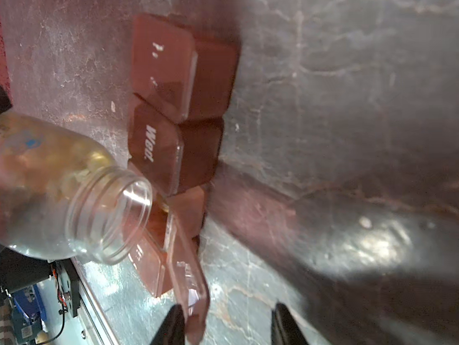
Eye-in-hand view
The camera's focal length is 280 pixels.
To line up with the open lid at pixel (189, 291), the gripper must shift left.
Projected onto the approach axis, the distance from the fingertips to the open lid at pixel (189, 291) comes to 1.4 cm.
